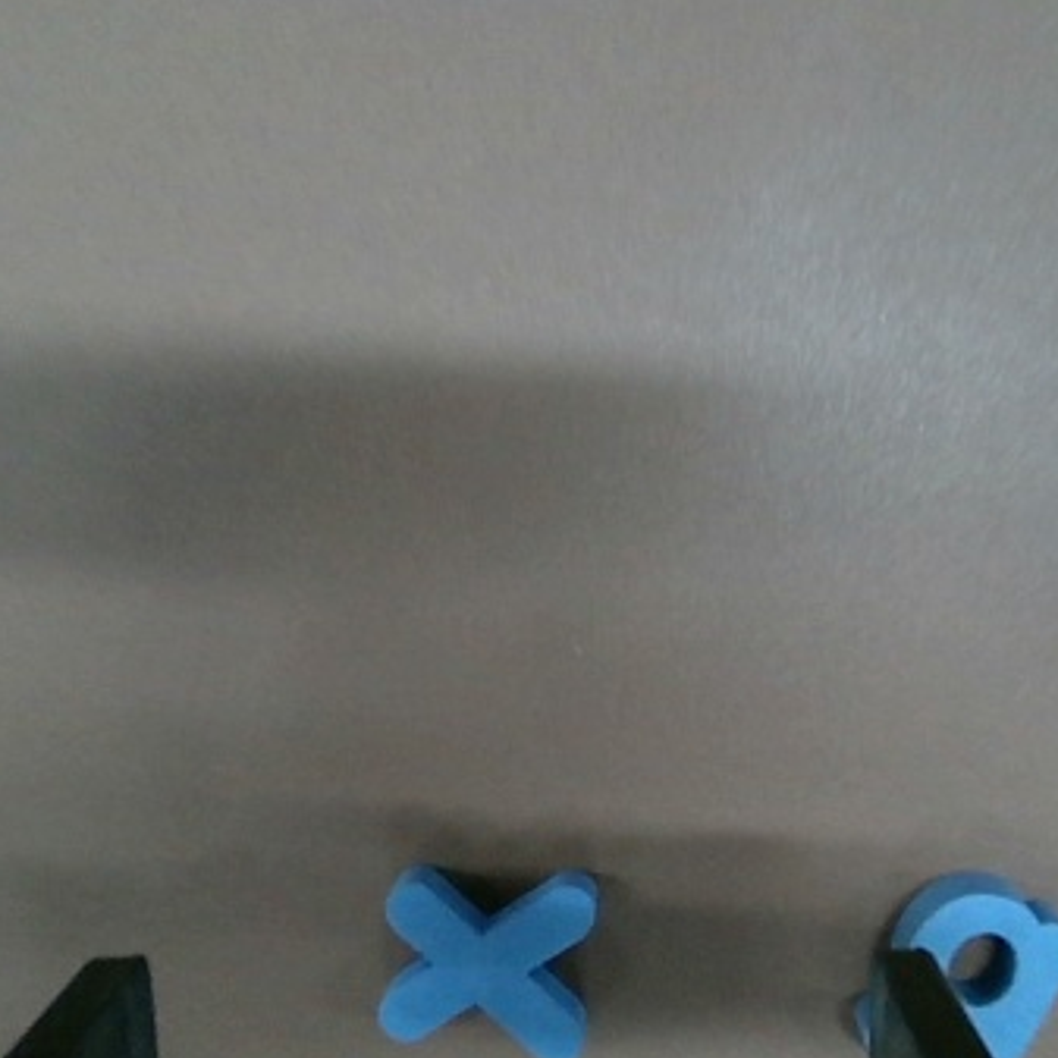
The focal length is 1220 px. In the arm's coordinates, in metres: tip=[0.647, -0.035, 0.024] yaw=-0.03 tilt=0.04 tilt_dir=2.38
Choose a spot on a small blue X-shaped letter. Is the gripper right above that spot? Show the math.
Small blue X-shaped letter: at (491, 965)
Where the gripper would land: (527, 902)
Gap right in the picture ≈ -0.006 m
Gap up in the picture ≈ -0.010 m
Picture right, in the arm's axes = (cos(yaw), sin(yaw)) = (cos(-0.03), sin(-0.03)) = (1.000, -0.030)
Picture up, in the arm's axes = (-sin(yaw), cos(yaw)) = (0.030, 1.000)
Move = gap right * picture right + gap up * picture up = -0.006 * (1.000, -0.030) + (-0.010) * (0.030, 1.000) = (-0.006, -0.010) m
Target = tip + move = (0.647, -0.035) + (-0.006, -0.010) = (0.641, -0.045) m
Length of the move = sqrt((-0.006)^2 + (-0.010)^2) = 0.012 m
Lined up (within 0.02 m)? 0.012 < 0.02, so yes
